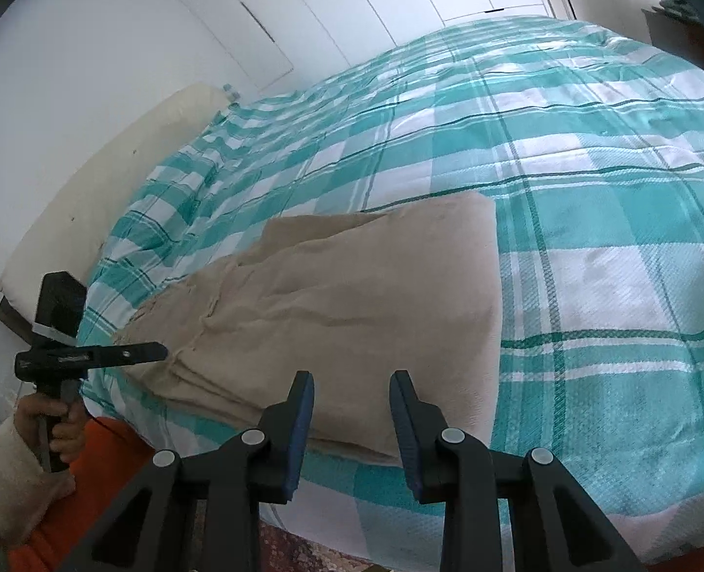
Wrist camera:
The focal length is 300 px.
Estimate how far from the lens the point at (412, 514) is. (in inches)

I'd say 4.3 inches.

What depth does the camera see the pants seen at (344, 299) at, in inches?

About 8.1 inches.

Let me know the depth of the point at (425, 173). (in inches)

12.4 inches from the camera.

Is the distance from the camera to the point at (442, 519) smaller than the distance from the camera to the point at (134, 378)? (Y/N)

Y

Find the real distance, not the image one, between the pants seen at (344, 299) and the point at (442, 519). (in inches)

I'd say 5.8 inches.

